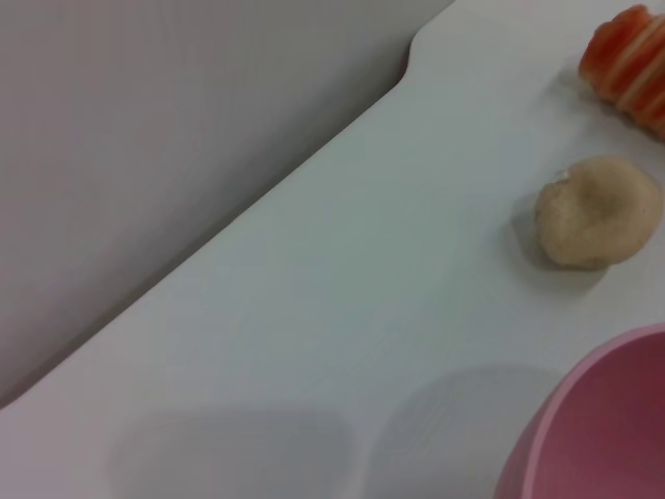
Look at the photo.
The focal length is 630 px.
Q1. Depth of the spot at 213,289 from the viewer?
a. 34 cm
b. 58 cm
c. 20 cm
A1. a

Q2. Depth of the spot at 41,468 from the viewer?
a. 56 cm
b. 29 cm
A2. b

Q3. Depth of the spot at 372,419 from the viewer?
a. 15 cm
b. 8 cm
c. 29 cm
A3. c

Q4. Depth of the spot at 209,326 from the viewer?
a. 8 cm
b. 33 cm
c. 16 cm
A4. b

